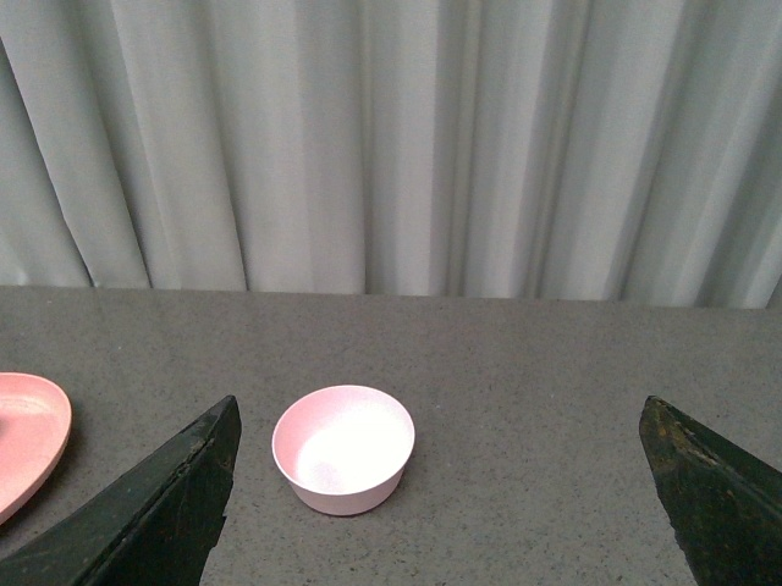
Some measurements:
Q: Is the bowl at pixel (343, 440) left or right of the gripper, and by how much? No need to be exact.
A: 5 centimeters left
Q: Would the hand remain short of the bowl at pixel (343, 440) following a 13 centimeters forward move along its axis? Write 1 for yes and 0 for no.
A: 1
Q: Along the gripper frame's vertical axis, how far is the bowl at pixel (343, 440) from where the gripper points? No need to be exact.
A: 28 centimeters down
